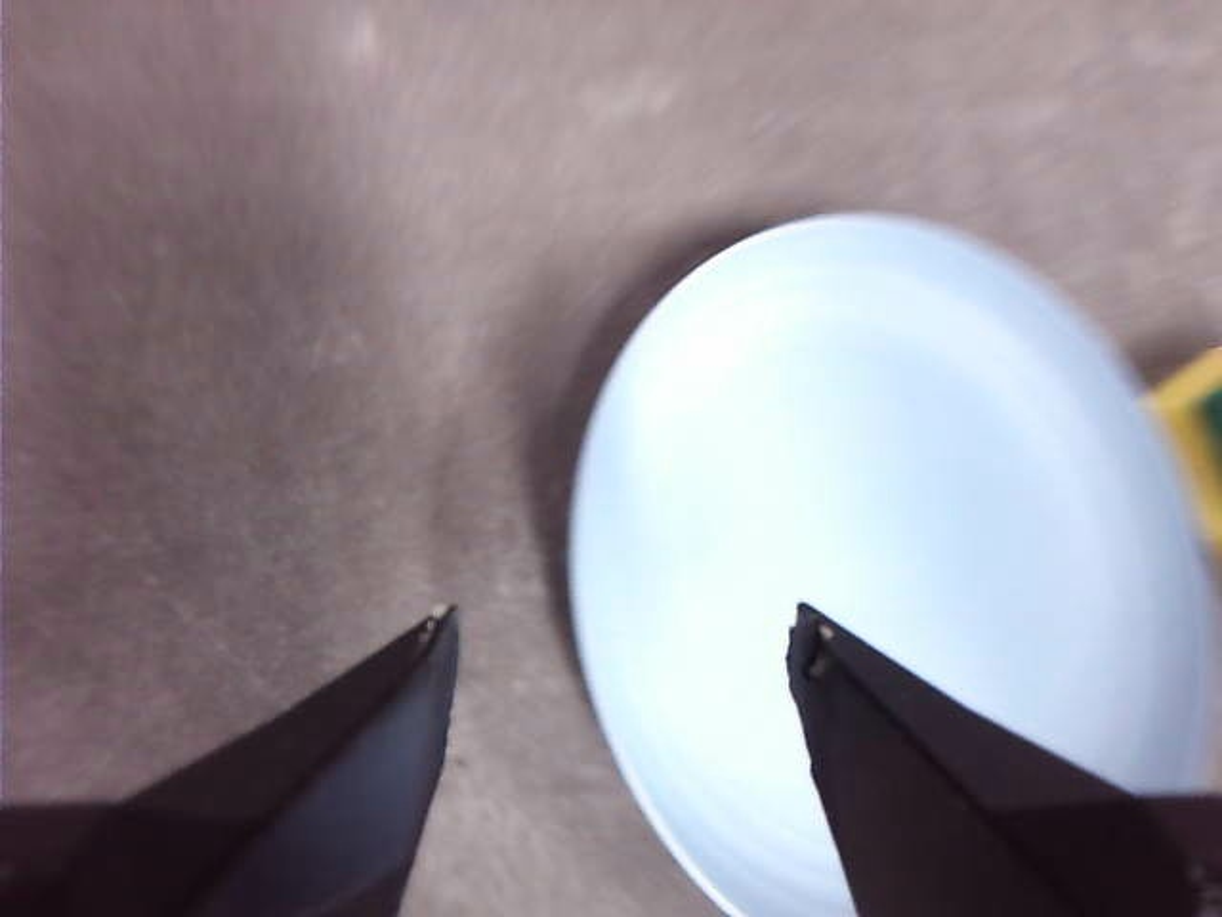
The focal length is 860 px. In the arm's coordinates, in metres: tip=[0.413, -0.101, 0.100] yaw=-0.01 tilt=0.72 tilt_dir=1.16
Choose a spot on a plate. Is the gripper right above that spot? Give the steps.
Plate: pixel (881, 556)
Spot straight below the gripper: (508, 669)
Offset right in the image ≈ 0.108 m
Offset up in the image ≈ 0.033 m
Image right, in the arm's axes = (cos(yaw), sin(yaw)) = (cos(-0.01), sin(-0.01)) = (1.000, -0.010)
Image up, in the arm's axes = (-sin(yaw), cos(yaw)) = (0.010, 1.000)
Move = offset right × image right + offset up × image up = 0.108 × (1.000, -0.010) + 0.033 × (0.010, 1.000) = (0.108, 0.032) m
New position = tip + move = (0.413, -0.101) + (0.108, 0.032) = (0.521, -0.069) m
Length of the move = √(0.108² + 0.032²) = 0.113 m
Lined up (within 0.02 m)? 0.113 ≥ 0.02, so no
